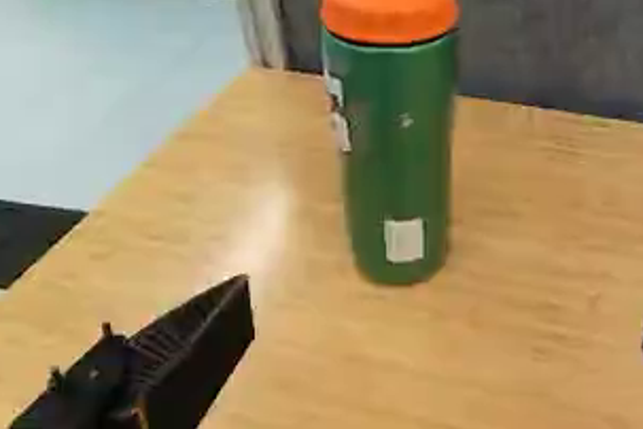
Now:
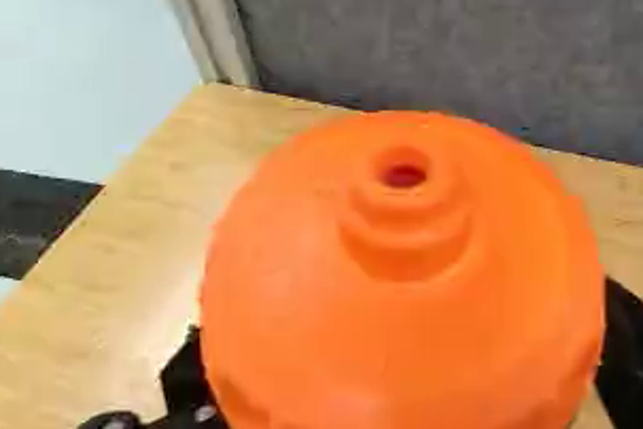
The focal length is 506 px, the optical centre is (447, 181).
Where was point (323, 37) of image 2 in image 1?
hidden
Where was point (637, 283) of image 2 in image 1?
[545, 161]
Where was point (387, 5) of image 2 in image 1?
out of view
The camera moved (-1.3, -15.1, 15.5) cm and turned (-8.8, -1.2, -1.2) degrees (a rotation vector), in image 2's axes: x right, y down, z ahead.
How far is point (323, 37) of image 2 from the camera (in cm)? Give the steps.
In image 1: hidden, so can't triangulate
Depth ≈ 37.6 cm
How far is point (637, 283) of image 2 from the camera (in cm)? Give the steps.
In image 1: (545, 161)
Lens distortion: small
Without the rotation = (545, 161) rotated by (8.8, 1.2, 1.2) degrees = (559, 84)
Disparity in y = 84 - 283 = -199 px
Pixels from centre = 84 - 181 = -97 px
Depth = (focal length * move down - pixels from centre * move ahead) / disparity = (506 * (-15.1) - (-97) * 15.5) / (-199) = (-7640.6 - (-1503.5)) / (-199) = -6137.1 / (-199) = 30.8 cm
